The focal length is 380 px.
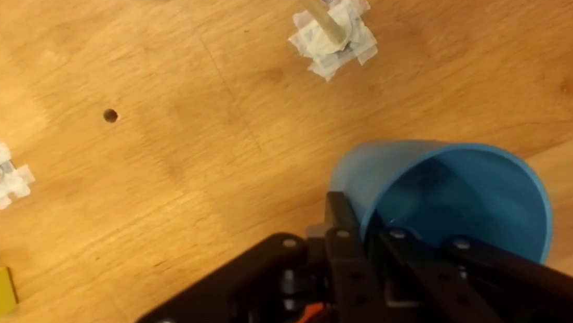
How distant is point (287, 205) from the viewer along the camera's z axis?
26.0 centimetres

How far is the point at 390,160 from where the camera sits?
0.498ft

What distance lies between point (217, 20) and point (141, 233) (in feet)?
0.513

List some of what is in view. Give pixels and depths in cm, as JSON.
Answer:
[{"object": "blue cup", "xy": [468, 192], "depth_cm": 19.0}]

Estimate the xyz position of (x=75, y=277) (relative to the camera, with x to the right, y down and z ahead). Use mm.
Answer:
(-160, 88, 283)

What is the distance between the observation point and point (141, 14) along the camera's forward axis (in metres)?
0.236

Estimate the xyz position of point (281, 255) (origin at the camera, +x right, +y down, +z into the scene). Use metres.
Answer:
(-0.002, 0.028, 0.113)

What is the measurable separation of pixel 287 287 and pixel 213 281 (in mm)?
28

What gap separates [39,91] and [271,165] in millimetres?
162

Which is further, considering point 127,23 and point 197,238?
point 197,238

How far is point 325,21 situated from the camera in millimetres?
208

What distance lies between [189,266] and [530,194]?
0.218m

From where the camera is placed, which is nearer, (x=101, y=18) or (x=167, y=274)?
(x=101, y=18)

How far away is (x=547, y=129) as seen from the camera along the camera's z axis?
0.782 feet

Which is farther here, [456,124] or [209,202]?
[209,202]

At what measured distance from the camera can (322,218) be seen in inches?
10.27

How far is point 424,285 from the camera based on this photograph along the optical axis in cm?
9.5

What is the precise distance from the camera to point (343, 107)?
243 mm
